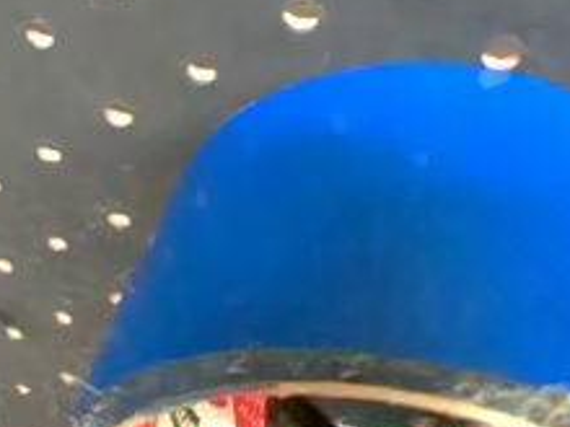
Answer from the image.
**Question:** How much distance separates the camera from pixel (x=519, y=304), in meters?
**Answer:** about 0.084 m

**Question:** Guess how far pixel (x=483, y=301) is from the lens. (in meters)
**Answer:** about 0.084 m

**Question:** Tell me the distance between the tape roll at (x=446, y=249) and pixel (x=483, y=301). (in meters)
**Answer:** about 0.007 m

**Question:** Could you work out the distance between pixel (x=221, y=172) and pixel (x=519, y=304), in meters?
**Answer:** about 0.045 m

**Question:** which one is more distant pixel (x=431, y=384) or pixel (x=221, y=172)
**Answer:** pixel (x=221, y=172)

